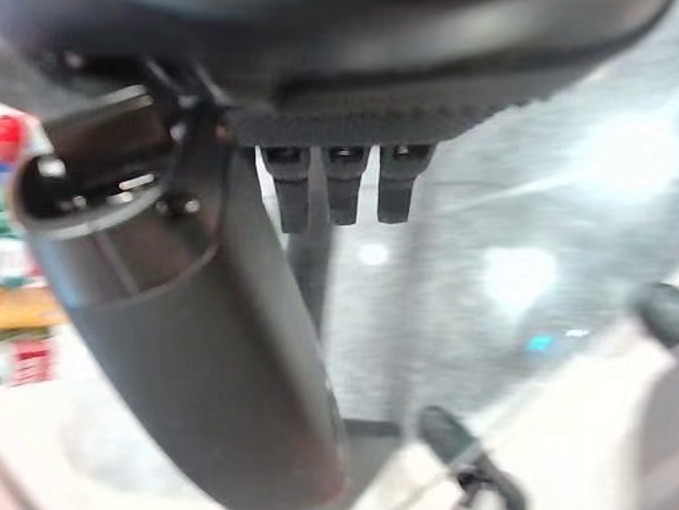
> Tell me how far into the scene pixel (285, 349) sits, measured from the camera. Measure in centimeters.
About 8 cm from the camera.
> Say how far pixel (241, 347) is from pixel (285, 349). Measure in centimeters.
About 1 cm.
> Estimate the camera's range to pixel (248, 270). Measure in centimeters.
The camera is 7 cm from pixel (248, 270).
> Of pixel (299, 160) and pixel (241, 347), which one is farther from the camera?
Farther: pixel (299, 160)
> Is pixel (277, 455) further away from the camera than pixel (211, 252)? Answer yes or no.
Yes
